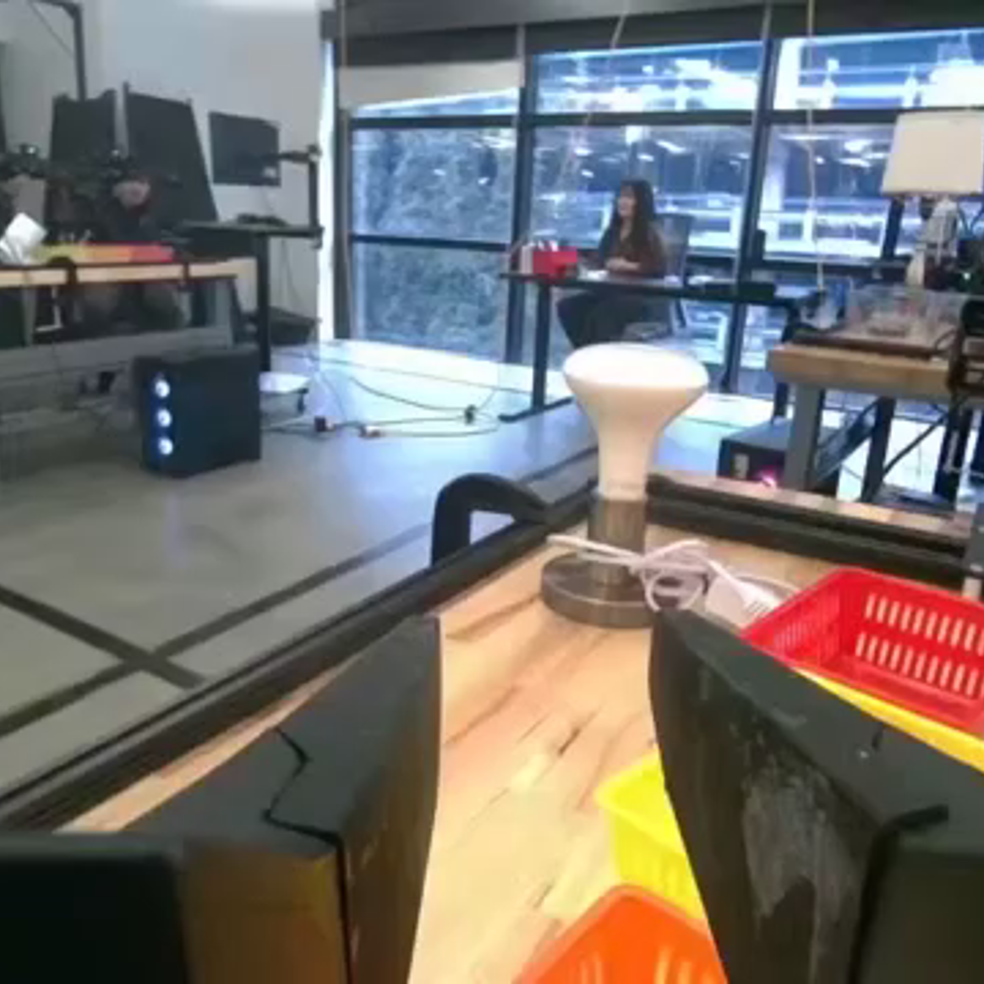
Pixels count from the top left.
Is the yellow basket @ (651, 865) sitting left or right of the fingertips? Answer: right
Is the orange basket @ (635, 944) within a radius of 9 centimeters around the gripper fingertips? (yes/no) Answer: No.
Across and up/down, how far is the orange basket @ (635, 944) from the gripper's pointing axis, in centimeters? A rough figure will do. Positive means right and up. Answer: [4, -16]
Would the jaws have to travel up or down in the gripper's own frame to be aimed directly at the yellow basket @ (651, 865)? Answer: down
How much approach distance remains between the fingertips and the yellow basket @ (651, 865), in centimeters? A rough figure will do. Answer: 15
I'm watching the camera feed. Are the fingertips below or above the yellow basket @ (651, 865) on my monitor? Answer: Above.
